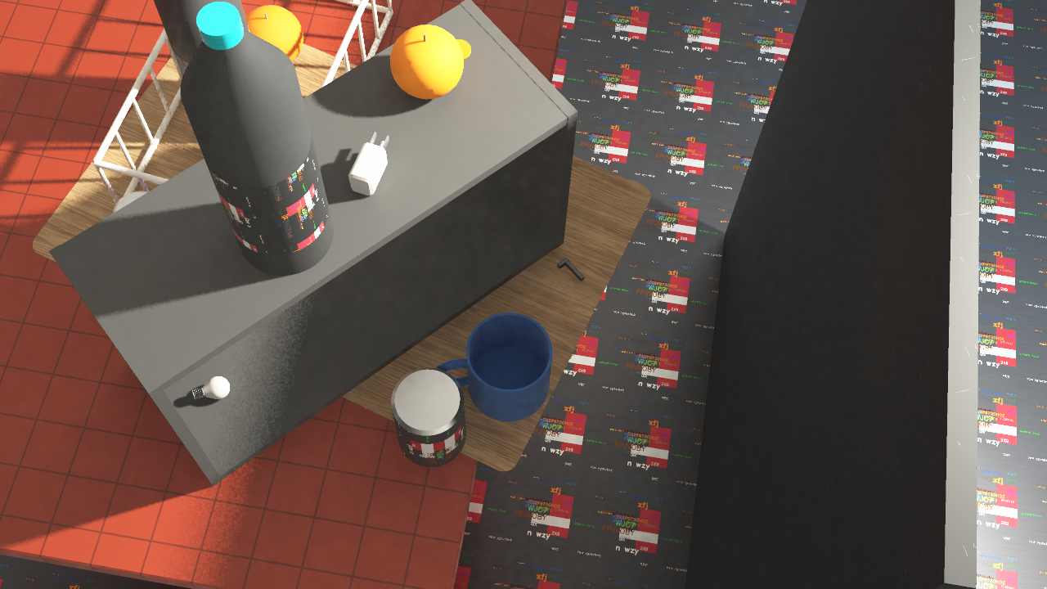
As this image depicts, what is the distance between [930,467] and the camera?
83.5 centimetres

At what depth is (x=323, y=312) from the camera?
1.387 m

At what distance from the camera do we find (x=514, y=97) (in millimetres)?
1207

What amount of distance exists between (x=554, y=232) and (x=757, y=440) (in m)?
0.425

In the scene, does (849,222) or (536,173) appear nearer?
(849,222)

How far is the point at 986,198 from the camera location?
252.7cm

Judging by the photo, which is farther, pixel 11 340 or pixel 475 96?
pixel 11 340

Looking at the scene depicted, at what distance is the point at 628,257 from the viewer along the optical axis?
2450 mm

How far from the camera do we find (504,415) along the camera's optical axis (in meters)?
1.330

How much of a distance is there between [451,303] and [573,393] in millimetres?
958

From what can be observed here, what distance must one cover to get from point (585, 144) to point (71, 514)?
4.957ft

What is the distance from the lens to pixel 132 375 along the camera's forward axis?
1.362 m

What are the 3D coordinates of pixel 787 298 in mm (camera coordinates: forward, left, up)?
(1557, -335, -6)

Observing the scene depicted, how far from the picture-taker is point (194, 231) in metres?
1.134

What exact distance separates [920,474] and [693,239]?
1.634 meters

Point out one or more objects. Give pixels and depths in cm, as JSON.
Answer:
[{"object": "mug", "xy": [506, 366], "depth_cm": 137.2}, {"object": "bulb", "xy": [213, 388], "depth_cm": 131.9}]

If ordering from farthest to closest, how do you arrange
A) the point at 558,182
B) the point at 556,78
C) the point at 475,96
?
the point at 556,78, the point at 558,182, the point at 475,96

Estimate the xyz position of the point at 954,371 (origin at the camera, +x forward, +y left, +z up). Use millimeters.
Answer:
(830, -292, -52)
